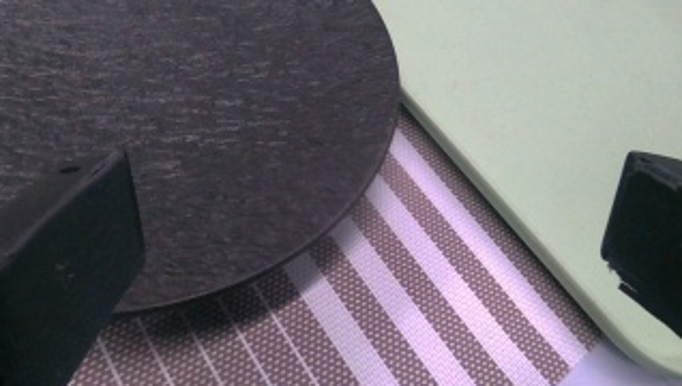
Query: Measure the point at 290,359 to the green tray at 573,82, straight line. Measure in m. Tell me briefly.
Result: Close to 0.200m.
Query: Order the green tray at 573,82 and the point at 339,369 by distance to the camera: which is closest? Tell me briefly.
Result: Closer: the point at 339,369
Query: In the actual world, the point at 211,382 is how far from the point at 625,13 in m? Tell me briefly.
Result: Looks like 0.302m.
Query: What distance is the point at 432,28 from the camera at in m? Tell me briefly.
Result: Roughly 0.247m from the viewpoint.
